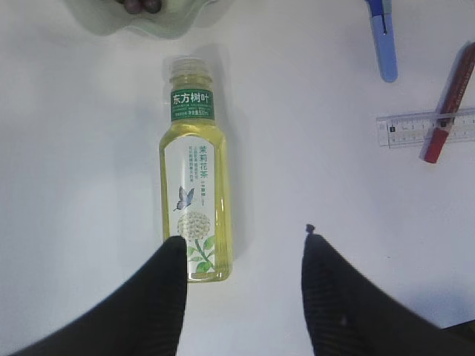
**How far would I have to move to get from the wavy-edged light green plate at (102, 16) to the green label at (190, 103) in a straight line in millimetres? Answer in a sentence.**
The distance from the wavy-edged light green plate at (102, 16) to the green label at (190, 103) is 123 mm.

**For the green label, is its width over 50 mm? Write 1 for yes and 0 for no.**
0

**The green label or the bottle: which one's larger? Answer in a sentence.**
Of the green label and the bottle, the bigger one in real life is the bottle.

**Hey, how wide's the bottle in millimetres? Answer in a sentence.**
The span of the bottle from edge to edge is 60 mm.

